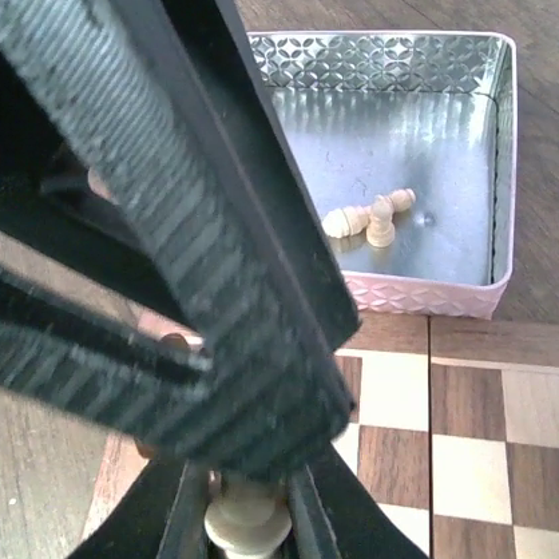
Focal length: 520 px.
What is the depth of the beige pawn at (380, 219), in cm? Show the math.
True size ≈ 2.8 cm
Edge pixels: (380, 195), (380, 246)
Apparent size = 246 - 195 = 51 px
Depth = focal length · true size / apparent size = 520 · 2.8 / 51 = 28.5 cm
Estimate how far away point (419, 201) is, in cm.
30.4
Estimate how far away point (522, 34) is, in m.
0.365
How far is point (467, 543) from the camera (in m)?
0.194
